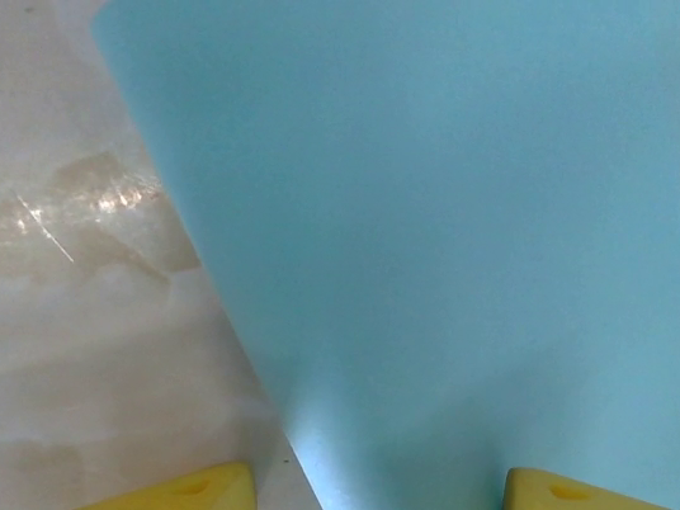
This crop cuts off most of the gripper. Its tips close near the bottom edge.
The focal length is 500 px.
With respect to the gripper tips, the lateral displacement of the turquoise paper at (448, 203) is 1.1 cm to the right.
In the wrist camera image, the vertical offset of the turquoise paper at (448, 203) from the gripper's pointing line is 5.1 cm up.
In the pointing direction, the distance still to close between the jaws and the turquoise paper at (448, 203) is 1.5 cm.
